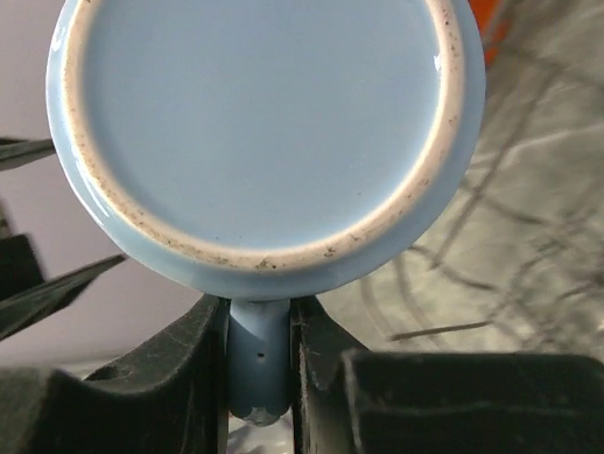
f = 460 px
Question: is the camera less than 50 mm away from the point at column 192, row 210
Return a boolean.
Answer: False

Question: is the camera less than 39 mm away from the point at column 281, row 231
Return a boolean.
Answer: False

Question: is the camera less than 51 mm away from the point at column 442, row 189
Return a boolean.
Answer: False

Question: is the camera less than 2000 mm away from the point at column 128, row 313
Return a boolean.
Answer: True

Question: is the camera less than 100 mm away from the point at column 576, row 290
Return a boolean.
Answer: False

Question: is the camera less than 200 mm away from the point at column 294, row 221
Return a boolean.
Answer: True

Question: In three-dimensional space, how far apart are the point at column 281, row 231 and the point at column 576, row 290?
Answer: 270 mm

